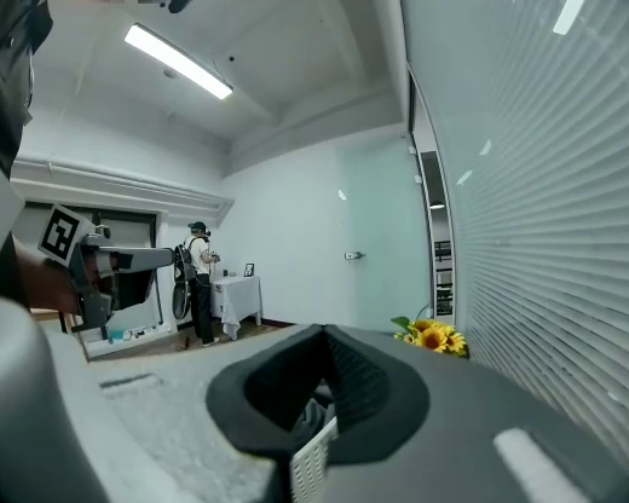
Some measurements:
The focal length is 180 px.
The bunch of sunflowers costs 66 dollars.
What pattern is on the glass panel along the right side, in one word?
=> stripes
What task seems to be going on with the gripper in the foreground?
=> handling dark fabric or clothing
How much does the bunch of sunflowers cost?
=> 66 dollars
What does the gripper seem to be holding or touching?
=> dark grey fabric
The white-draped stand at pixel x=237, y=301 to the person at pixel x=200, y=278, how far (feet)? Leave out the unit.
=> 1.9
